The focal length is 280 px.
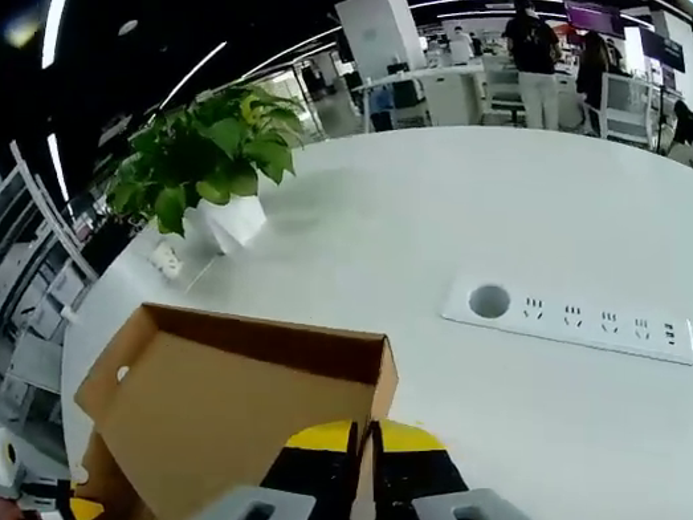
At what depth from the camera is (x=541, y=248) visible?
270 millimetres

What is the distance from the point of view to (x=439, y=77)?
89.06 inches

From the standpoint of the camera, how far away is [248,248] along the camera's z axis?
504mm

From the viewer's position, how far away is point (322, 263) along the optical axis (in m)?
0.384

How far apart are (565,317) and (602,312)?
4.6 cm

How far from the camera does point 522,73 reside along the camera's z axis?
1.617 m

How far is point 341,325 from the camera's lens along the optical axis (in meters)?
0.291

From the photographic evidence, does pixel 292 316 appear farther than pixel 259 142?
No

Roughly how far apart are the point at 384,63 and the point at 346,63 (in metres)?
0.908

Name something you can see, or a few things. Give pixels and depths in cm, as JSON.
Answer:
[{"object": "brown panel", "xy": [233, 399], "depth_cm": 16.9}, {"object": "power strip", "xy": [570, 324], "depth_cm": 19.2}]

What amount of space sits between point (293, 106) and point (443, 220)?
13.63 inches

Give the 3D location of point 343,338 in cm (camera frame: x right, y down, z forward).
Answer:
(-0.2, 4.1, 14.2)

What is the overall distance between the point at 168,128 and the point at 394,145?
0.531 metres

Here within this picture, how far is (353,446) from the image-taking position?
82mm

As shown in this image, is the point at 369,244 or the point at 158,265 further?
the point at 158,265

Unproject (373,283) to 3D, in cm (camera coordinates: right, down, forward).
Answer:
(3.1, 2.7, 32.2)

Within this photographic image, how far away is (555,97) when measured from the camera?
159.2 cm

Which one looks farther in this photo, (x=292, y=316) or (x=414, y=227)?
(x=414, y=227)
